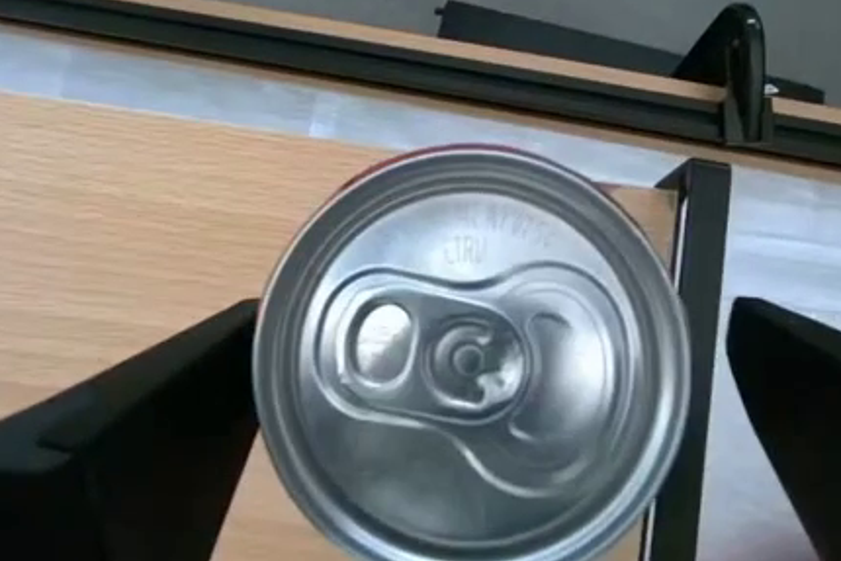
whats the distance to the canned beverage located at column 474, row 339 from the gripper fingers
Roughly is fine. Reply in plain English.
2cm, roughly.
